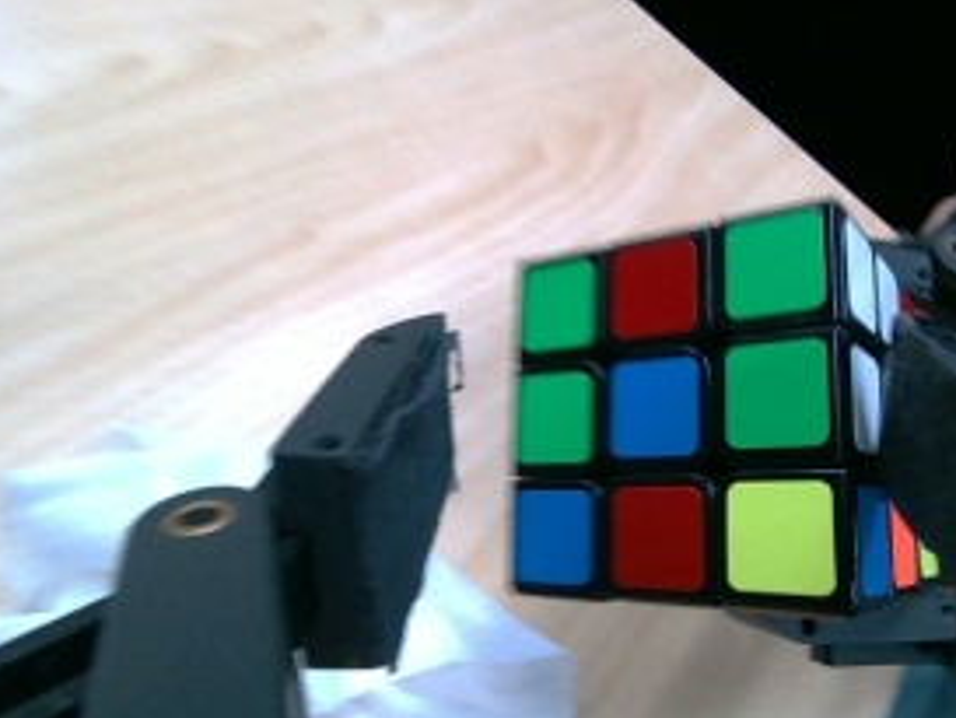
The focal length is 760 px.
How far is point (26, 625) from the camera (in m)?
0.162
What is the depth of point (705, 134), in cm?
44.5
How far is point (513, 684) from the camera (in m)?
0.206
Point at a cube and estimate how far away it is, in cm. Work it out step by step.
Location: (663, 401)
Endpoints: (724, 225), (724, 604)
Apparent size = 604 − 225 = 379 px
Actual size ≈ 5.6 cm
Depth = focal length × actual size ÷ apparent size = 760 × 5.6 ÷ 379 = 11.2 cm
